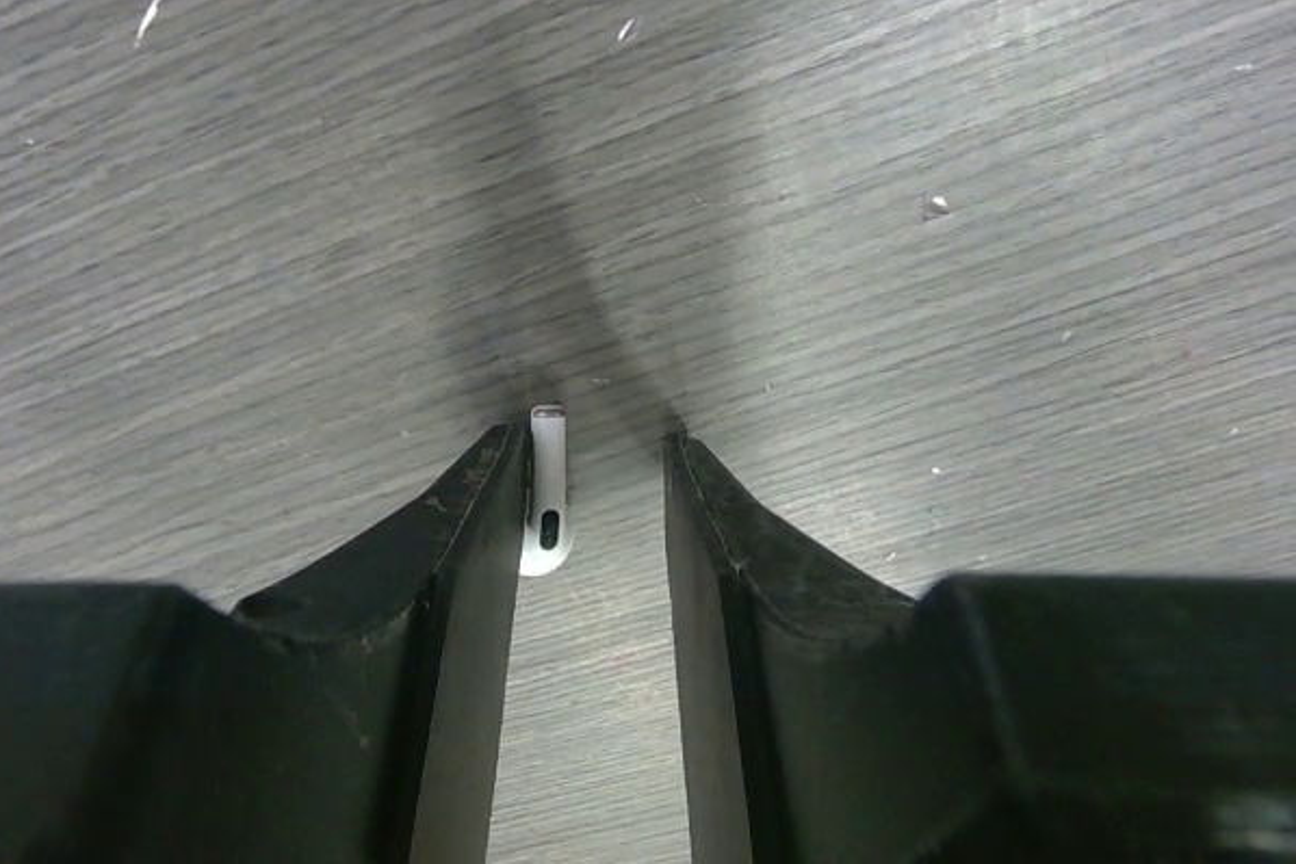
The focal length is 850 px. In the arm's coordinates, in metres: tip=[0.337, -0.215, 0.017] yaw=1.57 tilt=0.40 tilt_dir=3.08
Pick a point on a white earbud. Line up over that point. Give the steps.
White earbud: at (547, 544)
Spot straight below the gripper: (590, 442)
Offset right in the picture ≈ -0.008 m
Offset up in the picture ≈ -0.022 m
Picture right, in the arm's axes = (cos(yaw), sin(yaw)) = (cos(1.57), sin(1.57)) = (0.001, 1.000)
Picture up, in the arm's axes = (-sin(yaw), cos(yaw)) = (-1.000, 0.001)
Move = offset right · picture right + offset up · picture up = -0.008 · (0.001, 1.000) + (-0.022) · (-1.000, 0.001) = (0.022, -0.008) m
New position = tip + move = (0.337, -0.215) + (0.022, -0.008) = (0.359, -0.223) m
Distance to move = √(0.022² + (-0.008)²) = 0.023 m
Lined up before moving (within 0.02 m)? 0.023 ≥ 0.02, so no
